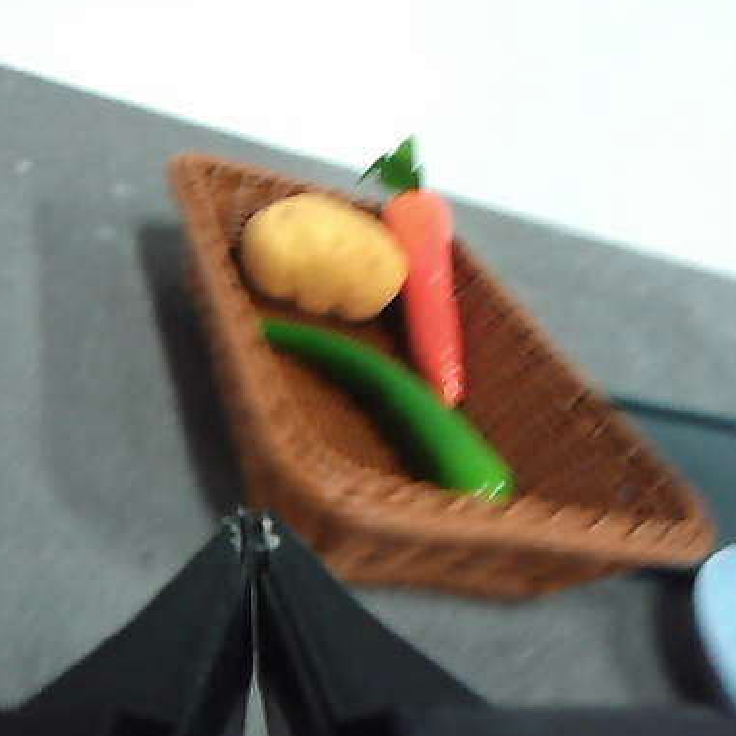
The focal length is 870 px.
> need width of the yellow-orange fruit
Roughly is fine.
9 centimetres
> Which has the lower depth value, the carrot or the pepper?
the pepper
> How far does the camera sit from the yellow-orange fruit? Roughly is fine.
45 centimetres
